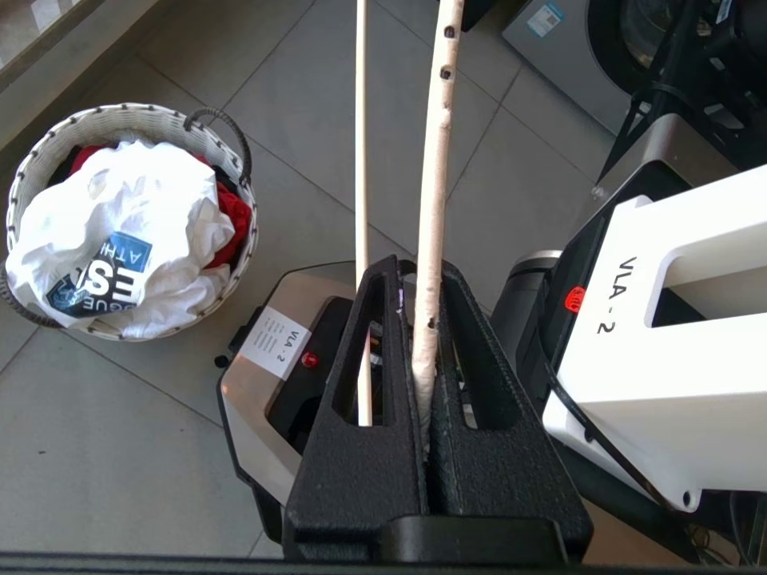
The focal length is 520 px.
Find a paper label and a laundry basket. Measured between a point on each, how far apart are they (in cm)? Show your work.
Paper label: pixel (276, 340), depth ≈ 93.0 cm
Laundry basket: pixel (176, 128), depth ≈ 86.8 cm
Gap in the image plane ≈ 39.4 cm
Depth gap = 93.0 − 86.8 = 6.2 cm
Straight-line distance = √(gap in the image plane² + depth gap²) = √(39.4² + 6.2²) = 39.9 cm
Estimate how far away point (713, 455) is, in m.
0.314
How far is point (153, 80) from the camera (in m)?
1.192
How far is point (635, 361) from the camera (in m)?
0.305
